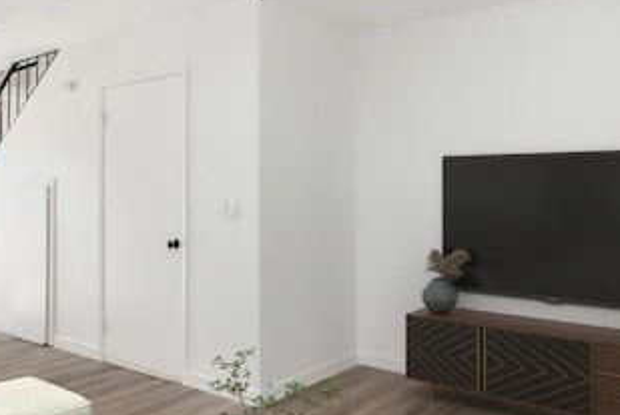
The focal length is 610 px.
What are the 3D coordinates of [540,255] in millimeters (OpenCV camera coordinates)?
(1483, 309, 3796)

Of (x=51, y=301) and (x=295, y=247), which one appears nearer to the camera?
(x=295, y=247)

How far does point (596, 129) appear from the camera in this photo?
144 inches

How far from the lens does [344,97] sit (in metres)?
4.80

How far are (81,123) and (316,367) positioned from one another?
2839 millimetres

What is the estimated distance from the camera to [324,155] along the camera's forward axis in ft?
15.0

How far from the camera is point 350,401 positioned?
3.98 metres

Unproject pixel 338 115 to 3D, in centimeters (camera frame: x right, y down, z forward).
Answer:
(23, -70, 473)

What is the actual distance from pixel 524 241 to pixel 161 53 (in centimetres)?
293

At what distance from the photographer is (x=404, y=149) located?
4610 mm

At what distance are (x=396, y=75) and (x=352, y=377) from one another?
7.55 ft

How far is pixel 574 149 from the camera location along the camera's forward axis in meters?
3.73

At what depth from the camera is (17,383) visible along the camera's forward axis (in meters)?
3.03

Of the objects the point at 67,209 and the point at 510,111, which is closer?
the point at 510,111

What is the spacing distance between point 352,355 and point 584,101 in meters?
2.54

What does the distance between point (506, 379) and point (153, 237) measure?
2728mm

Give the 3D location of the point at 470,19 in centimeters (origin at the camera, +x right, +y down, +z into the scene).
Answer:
(113, -130, 425)

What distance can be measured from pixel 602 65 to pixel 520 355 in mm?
1829

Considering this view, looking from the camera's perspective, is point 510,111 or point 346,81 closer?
point 510,111

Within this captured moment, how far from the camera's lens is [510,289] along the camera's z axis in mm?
3951

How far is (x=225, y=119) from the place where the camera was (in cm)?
425
